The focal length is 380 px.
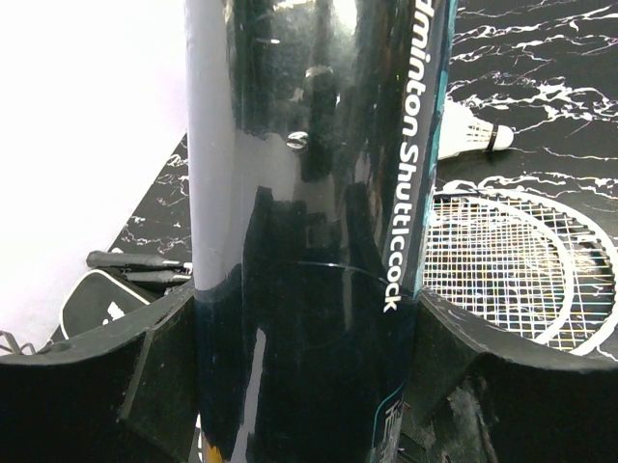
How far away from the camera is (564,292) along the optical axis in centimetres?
32.4

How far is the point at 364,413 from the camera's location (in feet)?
0.311

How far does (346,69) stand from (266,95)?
16 mm

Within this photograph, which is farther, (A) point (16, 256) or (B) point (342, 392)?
(A) point (16, 256)

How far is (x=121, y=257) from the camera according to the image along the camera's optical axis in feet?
1.922

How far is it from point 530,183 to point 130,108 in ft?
2.025

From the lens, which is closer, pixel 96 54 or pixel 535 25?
pixel 535 25

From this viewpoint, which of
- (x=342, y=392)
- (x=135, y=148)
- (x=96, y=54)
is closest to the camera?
(x=342, y=392)

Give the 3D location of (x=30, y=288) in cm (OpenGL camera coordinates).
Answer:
(-41.9, -8.1, -55.7)

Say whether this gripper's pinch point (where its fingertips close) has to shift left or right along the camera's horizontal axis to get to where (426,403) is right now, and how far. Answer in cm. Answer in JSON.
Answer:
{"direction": "right", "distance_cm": 3.6}

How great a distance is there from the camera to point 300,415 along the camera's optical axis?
0.091 meters

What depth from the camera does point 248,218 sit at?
0.081 m

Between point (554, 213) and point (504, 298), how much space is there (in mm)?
100

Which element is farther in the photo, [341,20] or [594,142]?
[594,142]

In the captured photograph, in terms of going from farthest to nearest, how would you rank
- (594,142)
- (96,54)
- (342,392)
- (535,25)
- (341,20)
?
1. (96,54)
2. (535,25)
3. (594,142)
4. (342,392)
5. (341,20)

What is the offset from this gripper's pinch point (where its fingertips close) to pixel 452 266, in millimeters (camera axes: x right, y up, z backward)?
(145, -13, -229)

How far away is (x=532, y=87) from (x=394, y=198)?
18.91 inches

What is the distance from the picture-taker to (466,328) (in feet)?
0.298

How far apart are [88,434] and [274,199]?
0.054 meters

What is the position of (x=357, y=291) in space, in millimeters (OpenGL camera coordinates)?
(11, -13, -84)

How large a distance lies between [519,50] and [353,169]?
0.545 meters

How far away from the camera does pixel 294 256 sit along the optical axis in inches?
3.16

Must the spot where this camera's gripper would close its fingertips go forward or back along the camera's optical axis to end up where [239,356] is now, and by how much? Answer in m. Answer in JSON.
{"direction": "back", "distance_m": 0.058}

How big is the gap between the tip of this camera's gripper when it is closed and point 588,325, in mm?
283

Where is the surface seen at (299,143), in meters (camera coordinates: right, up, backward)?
(-0.002, 0.018, -0.074)

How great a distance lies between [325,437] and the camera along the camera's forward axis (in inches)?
3.66

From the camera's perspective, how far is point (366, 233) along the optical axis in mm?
81
